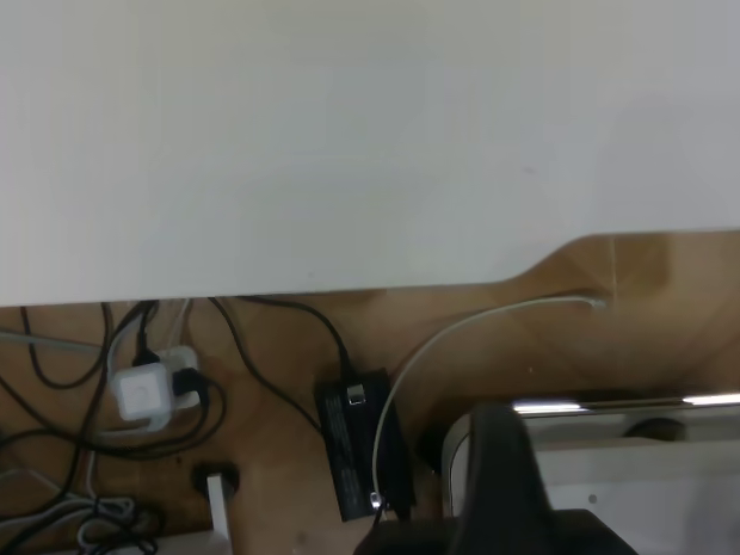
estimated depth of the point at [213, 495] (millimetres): 1045
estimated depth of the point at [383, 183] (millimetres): 416
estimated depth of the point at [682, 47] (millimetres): 415
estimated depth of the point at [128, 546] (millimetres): 1058
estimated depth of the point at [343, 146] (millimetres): 415
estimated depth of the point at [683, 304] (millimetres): 1131
